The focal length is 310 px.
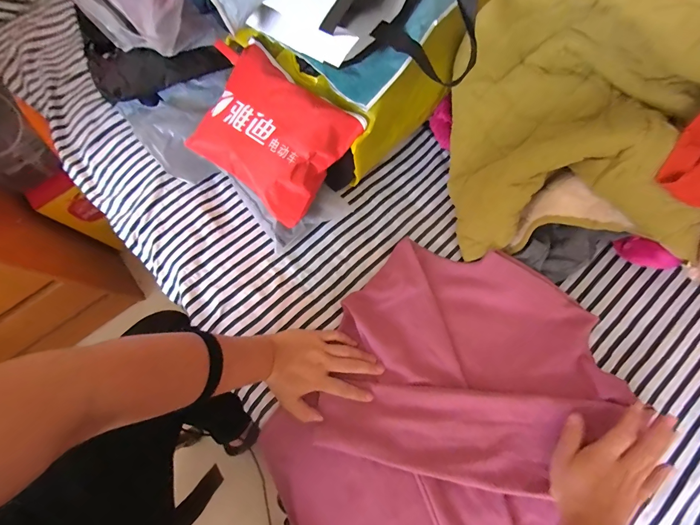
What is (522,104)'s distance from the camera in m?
0.47

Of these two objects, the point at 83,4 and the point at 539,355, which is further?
the point at 83,4

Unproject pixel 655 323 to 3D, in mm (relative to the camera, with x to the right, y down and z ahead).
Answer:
(478, 96, 493)

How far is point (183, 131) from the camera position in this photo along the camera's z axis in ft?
1.80

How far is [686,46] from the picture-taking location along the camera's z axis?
32.6cm

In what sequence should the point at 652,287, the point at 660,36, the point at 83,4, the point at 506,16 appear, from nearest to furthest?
the point at 660,36 < the point at 506,16 < the point at 652,287 < the point at 83,4

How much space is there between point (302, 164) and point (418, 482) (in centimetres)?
47.3

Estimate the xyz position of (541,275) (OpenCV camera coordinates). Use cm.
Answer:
(29.6, 1.9, 48.8)

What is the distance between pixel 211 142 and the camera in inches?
19.50

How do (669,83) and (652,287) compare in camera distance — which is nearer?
(669,83)

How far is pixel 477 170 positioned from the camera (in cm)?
49.1

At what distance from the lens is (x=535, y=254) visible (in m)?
0.49

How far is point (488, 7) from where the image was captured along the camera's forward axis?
46.2cm

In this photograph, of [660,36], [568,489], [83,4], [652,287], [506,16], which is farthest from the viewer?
[83,4]

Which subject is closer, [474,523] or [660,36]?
[660,36]

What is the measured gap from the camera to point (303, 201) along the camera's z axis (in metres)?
0.50

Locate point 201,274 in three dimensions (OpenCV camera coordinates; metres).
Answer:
(-0.249, 0.020, 0.528)

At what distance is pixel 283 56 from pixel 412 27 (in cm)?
20.0

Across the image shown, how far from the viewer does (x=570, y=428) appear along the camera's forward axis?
16.43 inches

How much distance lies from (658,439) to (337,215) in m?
0.53

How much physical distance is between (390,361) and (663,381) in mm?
402

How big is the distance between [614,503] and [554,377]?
5.68 inches

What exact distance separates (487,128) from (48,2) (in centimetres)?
95.2
